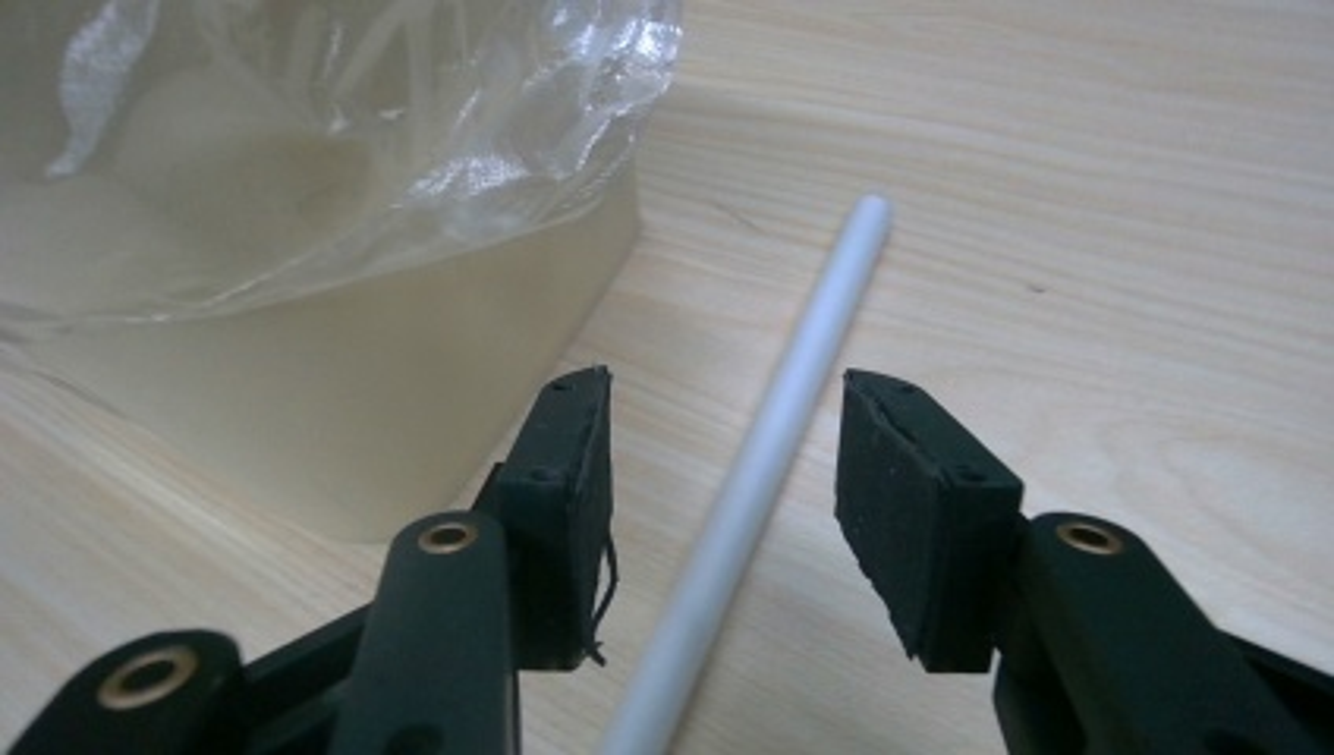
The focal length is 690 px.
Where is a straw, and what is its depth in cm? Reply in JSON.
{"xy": [788, 394], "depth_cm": 17.5}
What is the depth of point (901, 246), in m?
0.21
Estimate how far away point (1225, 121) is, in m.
0.23
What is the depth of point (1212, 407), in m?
0.17
